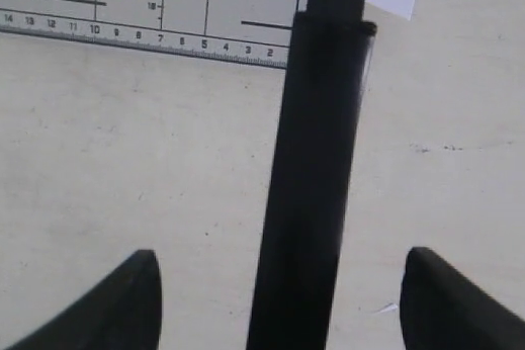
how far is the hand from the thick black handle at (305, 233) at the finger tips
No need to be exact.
My estimate: 2cm.
